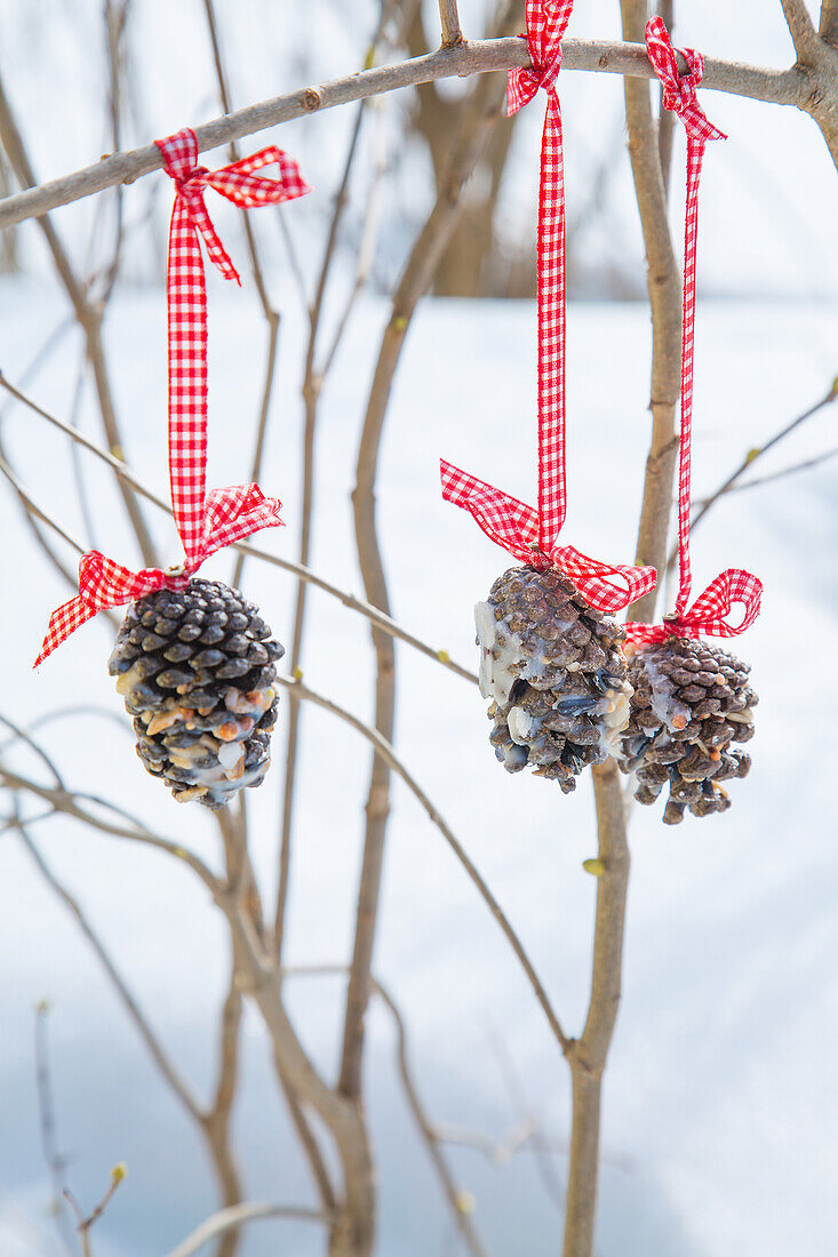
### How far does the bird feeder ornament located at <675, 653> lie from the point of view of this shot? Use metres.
about 0.575 m

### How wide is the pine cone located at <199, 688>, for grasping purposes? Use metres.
about 0.049 m

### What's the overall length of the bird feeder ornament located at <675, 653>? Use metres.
about 0.278 m

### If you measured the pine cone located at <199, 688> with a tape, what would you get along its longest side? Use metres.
about 0.072 m

